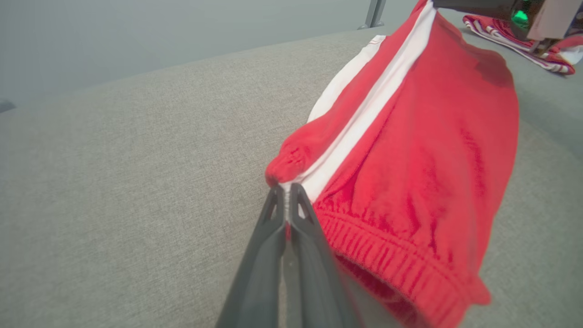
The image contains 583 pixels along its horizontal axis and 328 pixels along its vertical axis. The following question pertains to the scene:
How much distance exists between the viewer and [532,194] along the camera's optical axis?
173 millimetres

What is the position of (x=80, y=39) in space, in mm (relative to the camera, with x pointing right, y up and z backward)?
(-418, 270, -418)

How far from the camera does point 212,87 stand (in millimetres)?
241

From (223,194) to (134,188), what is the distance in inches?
2.61

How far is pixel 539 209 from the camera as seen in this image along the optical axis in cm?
16.6

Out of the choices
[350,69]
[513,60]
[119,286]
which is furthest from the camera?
[513,60]

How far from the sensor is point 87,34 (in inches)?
16.42

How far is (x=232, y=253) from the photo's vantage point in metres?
0.14

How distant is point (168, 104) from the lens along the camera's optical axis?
222mm

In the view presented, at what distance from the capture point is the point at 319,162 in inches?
5.06

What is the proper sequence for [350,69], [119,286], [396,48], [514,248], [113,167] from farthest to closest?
1. [350,69]
2. [396,48]
3. [113,167]
4. [514,248]
5. [119,286]

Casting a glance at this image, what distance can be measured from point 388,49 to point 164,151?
0.720ft

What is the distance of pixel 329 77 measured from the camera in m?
0.26

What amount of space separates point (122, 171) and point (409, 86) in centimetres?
24.5

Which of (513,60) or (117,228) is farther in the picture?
(513,60)

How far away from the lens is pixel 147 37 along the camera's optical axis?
1.536 ft

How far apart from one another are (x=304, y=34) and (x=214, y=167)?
597 millimetres

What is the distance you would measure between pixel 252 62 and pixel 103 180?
0.21 m

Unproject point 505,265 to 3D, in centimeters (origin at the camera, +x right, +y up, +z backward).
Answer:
(14.2, -6.0, -14.3)

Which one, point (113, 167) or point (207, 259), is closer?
point (207, 259)

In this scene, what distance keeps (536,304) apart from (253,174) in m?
0.21

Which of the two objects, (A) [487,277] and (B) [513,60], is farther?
(B) [513,60]

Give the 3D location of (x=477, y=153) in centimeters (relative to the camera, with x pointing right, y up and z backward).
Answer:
(15.5, 1.8, -18.3)
